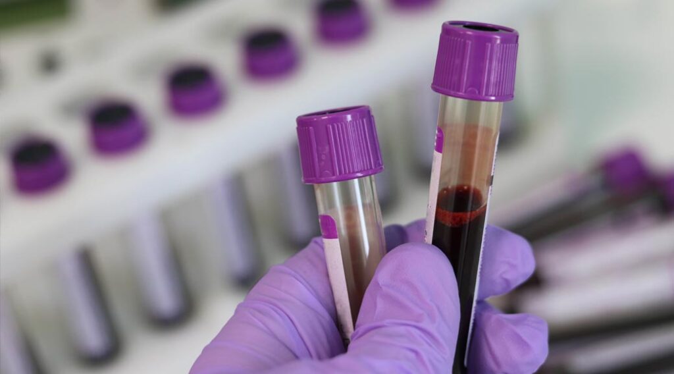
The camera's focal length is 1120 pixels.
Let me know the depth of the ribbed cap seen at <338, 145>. 22 centimetres.
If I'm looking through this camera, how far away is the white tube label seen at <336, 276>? 24 centimetres.
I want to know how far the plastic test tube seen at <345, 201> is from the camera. 24 centimetres.
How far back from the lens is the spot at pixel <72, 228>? 30 centimetres.
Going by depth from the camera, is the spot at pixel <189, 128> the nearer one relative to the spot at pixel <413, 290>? No.
